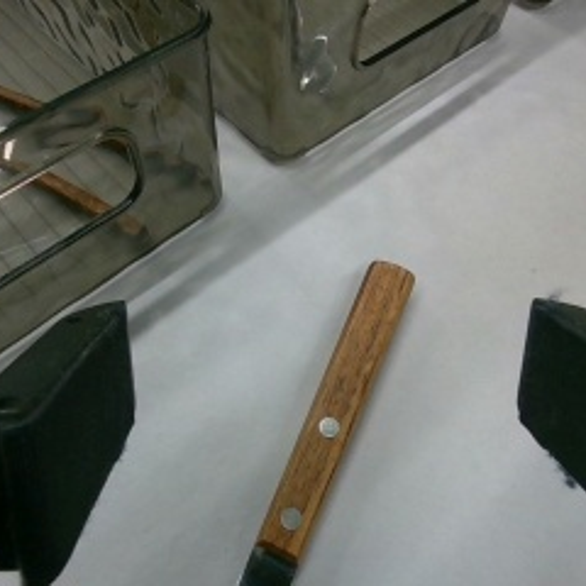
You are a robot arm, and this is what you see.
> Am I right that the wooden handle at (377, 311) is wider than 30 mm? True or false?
false
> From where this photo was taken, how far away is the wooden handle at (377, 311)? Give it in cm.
approx. 17.4 cm
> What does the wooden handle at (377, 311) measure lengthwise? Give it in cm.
approx. 9.6 cm
